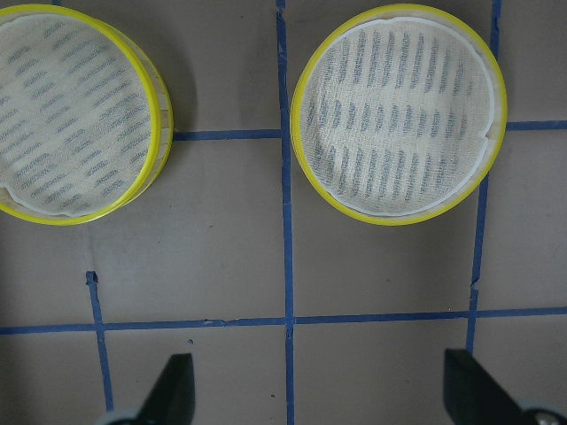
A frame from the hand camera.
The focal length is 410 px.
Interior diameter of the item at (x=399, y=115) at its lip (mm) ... 216
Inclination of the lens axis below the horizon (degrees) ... 77
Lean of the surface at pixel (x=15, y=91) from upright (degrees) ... 79
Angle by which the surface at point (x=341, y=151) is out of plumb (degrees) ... 85
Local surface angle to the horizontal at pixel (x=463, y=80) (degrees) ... 18
